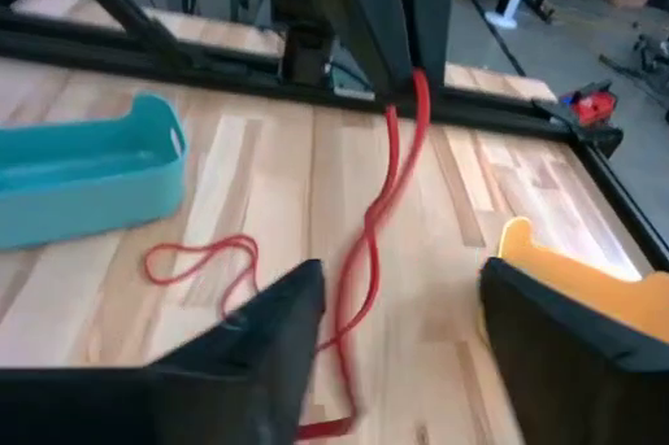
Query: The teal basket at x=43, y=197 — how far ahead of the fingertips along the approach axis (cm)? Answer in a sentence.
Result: The forward distance from the fingertips along the tool axis to the teal basket is 15.4 centimetres.
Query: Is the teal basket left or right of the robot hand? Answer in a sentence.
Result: The side of the gripper that the teal basket is on is the left.
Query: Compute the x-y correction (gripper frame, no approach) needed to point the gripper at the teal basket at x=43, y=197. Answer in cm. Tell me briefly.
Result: Move the gripper 21.8 centimetres left and 3.2 centimetres down.
